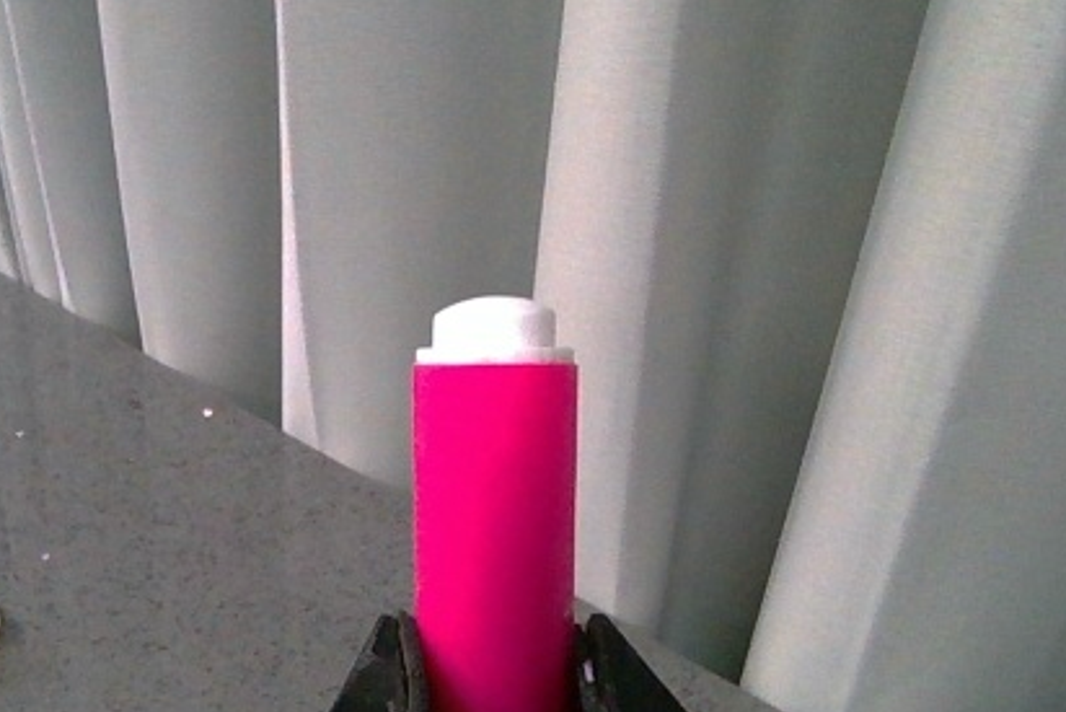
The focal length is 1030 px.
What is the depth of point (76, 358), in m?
0.624
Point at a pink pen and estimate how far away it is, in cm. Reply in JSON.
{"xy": [495, 387], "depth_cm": 8.6}
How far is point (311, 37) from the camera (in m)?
0.409
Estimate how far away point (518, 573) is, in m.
0.087
